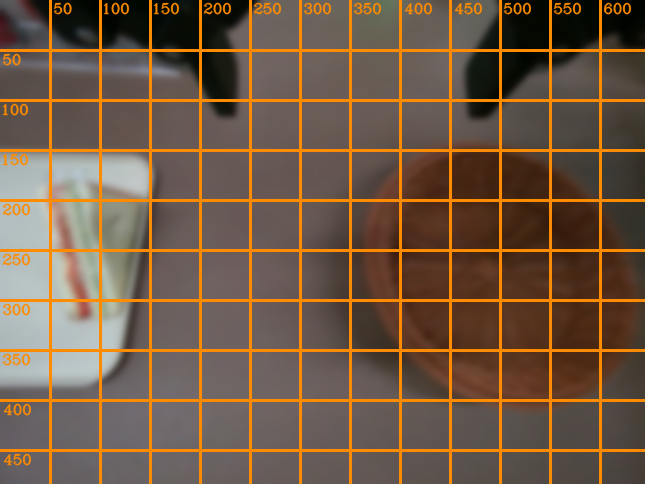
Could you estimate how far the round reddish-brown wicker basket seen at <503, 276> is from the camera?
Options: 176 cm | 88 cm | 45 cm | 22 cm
45 cm
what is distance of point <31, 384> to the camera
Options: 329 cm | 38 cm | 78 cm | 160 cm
38 cm
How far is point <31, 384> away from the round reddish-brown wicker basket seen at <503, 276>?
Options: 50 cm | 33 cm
50 cm
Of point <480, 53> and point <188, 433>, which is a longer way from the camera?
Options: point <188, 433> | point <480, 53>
point <188, 433>
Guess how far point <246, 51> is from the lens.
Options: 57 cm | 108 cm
57 cm
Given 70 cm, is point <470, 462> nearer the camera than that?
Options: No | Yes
Yes
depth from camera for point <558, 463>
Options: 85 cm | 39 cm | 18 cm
39 cm
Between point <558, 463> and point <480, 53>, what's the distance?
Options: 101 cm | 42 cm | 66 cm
42 cm
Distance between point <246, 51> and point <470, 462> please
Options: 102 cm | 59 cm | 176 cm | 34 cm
59 cm
